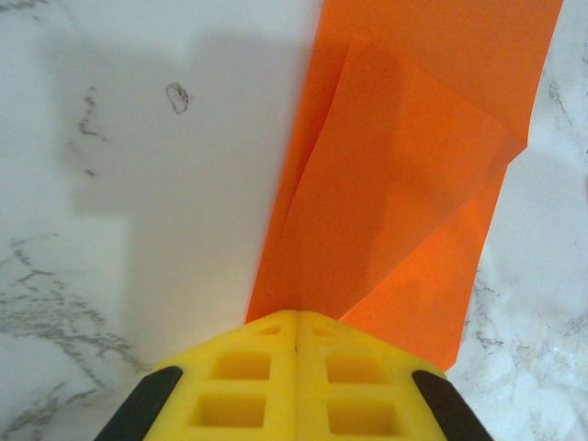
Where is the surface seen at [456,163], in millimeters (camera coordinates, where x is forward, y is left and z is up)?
(113, -52, 18)

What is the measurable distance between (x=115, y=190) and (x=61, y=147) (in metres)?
0.011

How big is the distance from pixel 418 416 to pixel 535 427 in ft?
0.797

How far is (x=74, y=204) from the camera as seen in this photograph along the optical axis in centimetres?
6.1

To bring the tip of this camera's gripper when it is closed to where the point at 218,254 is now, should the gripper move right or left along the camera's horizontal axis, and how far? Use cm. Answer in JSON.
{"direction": "left", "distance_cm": 1.7}

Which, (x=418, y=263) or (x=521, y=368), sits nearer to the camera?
(x=418, y=263)

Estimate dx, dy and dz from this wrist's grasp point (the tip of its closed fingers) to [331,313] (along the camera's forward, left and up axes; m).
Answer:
(0.004, -0.010, 0.003)

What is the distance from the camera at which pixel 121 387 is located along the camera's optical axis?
2.84 inches

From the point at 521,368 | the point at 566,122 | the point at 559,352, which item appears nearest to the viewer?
the point at 566,122

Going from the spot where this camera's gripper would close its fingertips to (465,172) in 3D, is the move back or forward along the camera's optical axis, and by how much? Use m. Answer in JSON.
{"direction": "forward", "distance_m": 0.022}

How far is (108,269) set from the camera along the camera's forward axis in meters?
0.066

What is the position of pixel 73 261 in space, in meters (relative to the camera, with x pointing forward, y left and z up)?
(0.062, 0.038, -0.007)

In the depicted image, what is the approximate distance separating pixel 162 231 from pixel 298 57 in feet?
0.152

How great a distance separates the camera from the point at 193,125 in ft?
0.224

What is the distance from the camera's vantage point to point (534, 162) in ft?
0.480

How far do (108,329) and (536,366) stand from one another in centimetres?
22.7

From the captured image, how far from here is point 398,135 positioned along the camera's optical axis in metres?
0.096

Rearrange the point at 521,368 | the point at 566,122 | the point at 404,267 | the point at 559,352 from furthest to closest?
the point at 559,352 → the point at 521,368 → the point at 566,122 → the point at 404,267

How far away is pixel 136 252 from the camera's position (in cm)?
6.8

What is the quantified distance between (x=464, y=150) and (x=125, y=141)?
0.325ft

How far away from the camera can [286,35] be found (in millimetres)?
74

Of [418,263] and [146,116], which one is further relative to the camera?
[418,263]

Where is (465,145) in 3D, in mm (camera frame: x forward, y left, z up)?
(114, -55, 23)

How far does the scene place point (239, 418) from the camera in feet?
0.197

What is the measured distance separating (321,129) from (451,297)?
88 millimetres

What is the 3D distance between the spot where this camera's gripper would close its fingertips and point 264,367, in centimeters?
2.5

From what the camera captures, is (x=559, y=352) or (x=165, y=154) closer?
(x=165, y=154)
